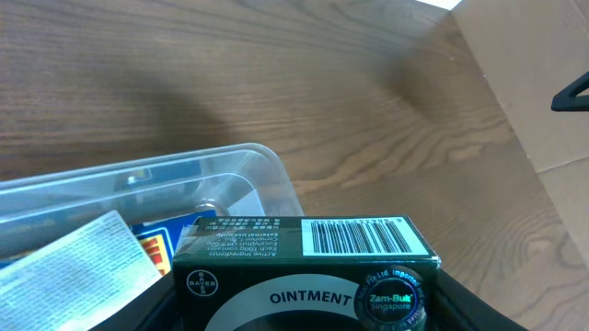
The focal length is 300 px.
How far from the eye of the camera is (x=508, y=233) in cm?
45.9

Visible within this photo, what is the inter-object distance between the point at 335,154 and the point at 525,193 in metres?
0.417

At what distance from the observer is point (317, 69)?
0.390m

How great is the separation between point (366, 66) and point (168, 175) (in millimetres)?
358

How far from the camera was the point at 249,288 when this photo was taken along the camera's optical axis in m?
0.068

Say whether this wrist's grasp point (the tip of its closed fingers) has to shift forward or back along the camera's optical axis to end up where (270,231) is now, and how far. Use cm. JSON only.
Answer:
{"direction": "back", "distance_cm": 1.7}

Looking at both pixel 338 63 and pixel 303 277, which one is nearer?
pixel 303 277

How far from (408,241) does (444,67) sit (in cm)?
59.5

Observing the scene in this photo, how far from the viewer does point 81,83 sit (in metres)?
0.242

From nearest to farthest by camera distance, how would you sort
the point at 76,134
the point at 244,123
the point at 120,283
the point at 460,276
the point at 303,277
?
the point at 303,277
the point at 120,283
the point at 76,134
the point at 244,123
the point at 460,276

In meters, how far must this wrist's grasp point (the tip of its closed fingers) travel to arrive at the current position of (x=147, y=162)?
0.107

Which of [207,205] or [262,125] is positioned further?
[262,125]

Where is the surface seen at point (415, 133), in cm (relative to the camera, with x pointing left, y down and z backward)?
(-17.5, -4.8, -44.1)

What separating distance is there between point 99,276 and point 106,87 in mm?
162

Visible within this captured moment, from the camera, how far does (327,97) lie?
0.379m

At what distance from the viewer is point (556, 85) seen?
55.1 centimetres

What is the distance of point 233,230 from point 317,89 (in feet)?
1.053

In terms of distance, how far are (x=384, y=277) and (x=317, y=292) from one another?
0.015 meters

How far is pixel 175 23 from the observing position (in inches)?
12.11

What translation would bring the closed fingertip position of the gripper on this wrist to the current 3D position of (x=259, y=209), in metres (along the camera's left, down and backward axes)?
(0.023, -0.006, -0.100)

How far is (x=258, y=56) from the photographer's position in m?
0.348

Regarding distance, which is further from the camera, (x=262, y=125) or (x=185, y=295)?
(x=262, y=125)

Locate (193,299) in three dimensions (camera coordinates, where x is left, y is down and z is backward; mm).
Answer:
(24, 31, -70)

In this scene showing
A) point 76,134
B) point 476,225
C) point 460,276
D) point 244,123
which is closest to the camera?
point 76,134

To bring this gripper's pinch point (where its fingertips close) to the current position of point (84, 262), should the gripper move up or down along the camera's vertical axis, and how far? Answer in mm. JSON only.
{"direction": "down", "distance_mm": 20}

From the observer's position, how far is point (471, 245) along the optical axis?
15.94 inches

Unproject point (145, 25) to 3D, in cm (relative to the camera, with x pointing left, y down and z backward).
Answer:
(14.8, -13.8, -29.0)
